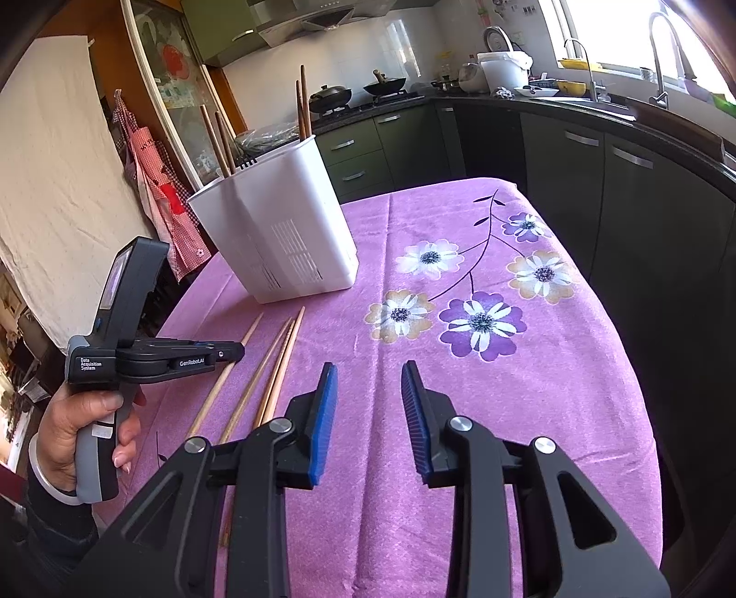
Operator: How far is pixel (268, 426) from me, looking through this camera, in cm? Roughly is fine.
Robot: 8 cm
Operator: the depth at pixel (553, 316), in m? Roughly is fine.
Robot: 0.19 m
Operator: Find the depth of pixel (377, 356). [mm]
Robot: 228 mm
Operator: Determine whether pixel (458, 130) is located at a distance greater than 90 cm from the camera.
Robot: Yes
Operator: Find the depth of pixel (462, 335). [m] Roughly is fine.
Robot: 0.21 m
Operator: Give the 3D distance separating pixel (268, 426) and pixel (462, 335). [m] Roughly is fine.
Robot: 0.17 m
